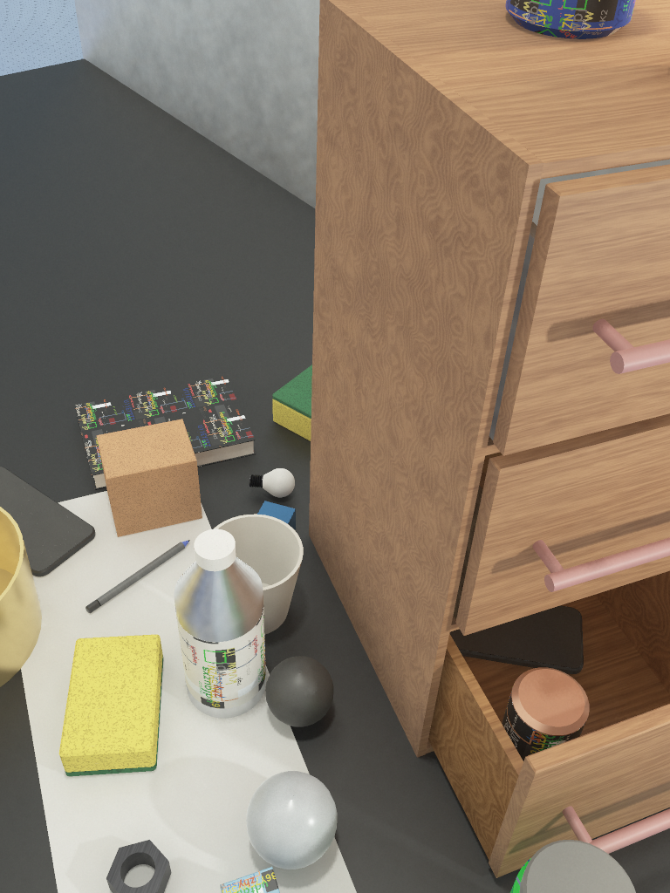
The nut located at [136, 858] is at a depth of 650 mm.
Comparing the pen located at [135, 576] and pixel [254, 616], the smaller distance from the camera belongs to pixel [254, 616].
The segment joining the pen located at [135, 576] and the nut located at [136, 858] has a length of 269 mm.
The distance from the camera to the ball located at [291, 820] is 622 mm.
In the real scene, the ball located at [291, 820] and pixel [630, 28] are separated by 559 mm, point to point.
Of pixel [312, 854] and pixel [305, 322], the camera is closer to pixel [312, 854].
